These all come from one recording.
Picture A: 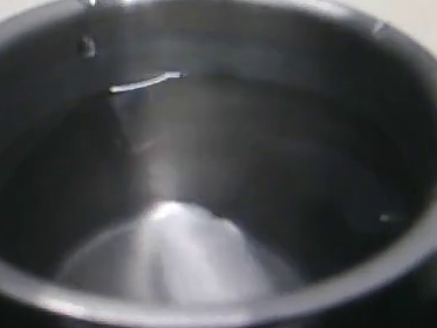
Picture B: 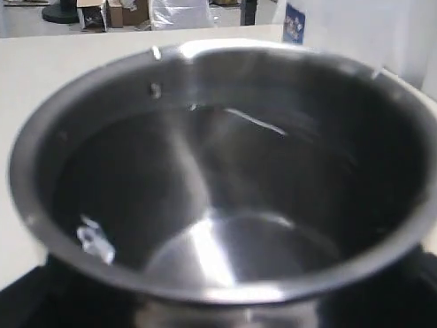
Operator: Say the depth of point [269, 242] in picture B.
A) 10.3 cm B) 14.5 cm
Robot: B)
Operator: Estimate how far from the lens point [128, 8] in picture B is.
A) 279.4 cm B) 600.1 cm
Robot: A)
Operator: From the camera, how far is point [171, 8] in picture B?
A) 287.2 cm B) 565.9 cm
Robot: A)
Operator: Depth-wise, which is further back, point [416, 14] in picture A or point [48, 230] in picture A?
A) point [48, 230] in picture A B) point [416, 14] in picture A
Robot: B)
